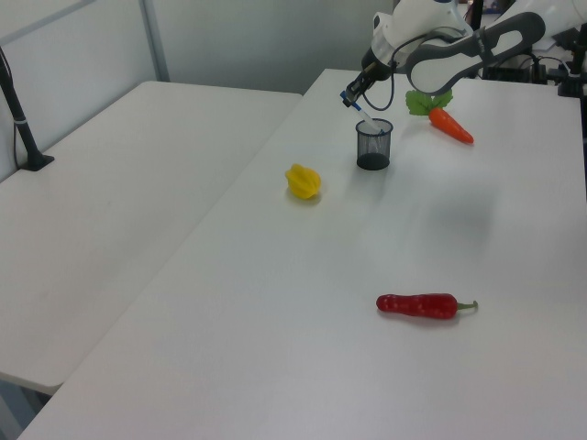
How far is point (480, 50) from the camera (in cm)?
98.7
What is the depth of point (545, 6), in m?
0.92
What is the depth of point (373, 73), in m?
1.22
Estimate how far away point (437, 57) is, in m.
1.03
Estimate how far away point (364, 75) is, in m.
1.24
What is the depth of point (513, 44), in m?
0.96
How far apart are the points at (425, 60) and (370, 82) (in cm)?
23.3
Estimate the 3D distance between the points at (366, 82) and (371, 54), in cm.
6.5
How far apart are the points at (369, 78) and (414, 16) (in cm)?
19.1
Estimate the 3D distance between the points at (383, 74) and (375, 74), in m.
0.02
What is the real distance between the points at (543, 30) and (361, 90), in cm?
43.7
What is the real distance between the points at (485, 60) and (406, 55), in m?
0.20
